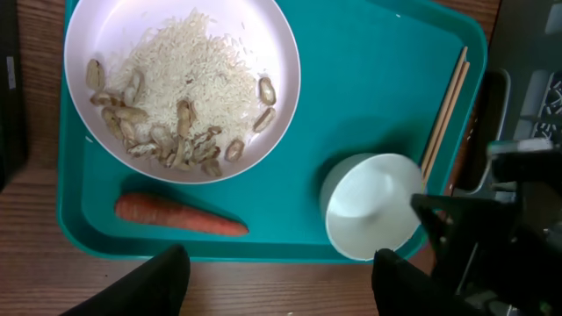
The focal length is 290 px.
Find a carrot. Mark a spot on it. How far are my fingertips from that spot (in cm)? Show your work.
Where the fingertips would meet: pixel (278, 260), depth ~ 9.5 cm
Carrot: pixel (180, 215), depth ~ 26.4 cm
Forward = object depth - fingertip depth = 26.4 - 9.5 = 16.9 cm
Right of the fingertips ~ -9.3 cm
Down from the fingertips ~ 1.9 cm
Distance = sqrt(forward**2 + right**2 + down**2) = sqrt(16.9**2 + (-9.3)**2 + 1.9**2) = 19.4 cm
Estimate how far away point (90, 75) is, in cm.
22.2
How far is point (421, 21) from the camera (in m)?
0.304
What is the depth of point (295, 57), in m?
0.255
